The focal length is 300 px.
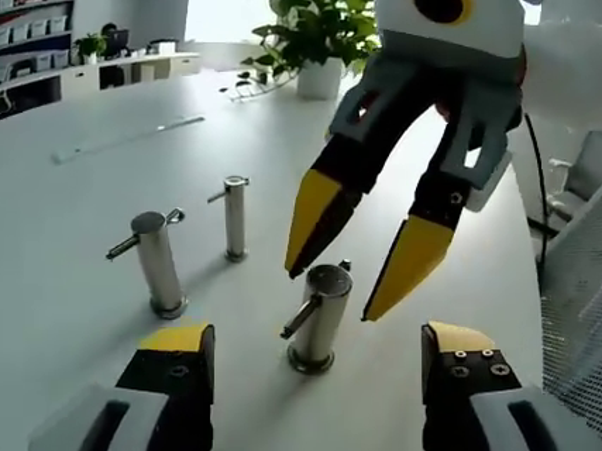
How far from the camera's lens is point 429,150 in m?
0.53

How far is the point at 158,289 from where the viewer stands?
0.16 metres

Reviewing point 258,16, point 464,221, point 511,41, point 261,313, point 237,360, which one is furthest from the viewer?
point 258,16

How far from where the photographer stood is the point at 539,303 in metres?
0.20

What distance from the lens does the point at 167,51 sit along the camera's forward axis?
9.908 ft

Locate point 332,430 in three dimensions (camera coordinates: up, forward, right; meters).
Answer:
(-0.104, 0.125, 0.014)

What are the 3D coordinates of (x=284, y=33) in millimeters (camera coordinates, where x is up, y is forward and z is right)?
(505, 672, -49)

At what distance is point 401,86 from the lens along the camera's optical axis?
13.4 cm

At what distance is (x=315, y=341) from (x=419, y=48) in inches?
6.11

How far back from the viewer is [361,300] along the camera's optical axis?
203mm

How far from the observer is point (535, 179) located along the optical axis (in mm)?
1806

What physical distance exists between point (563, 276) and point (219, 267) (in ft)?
1.09

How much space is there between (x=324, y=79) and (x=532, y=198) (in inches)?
83.34

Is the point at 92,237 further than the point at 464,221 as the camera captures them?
No

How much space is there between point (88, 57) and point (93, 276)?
3.30 metres

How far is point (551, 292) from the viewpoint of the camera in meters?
0.23

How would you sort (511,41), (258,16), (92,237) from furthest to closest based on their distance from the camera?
(258,16), (92,237), (511,41)

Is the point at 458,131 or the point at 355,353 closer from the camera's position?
the point at 458,131

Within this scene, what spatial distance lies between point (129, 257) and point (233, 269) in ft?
0.28

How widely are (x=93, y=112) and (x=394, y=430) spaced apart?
0.76 meters

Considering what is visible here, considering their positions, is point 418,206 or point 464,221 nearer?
point 418,206

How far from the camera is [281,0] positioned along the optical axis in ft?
2.17

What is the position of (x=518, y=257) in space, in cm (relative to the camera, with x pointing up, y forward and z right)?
(-4.0, 26.1, 23.3)
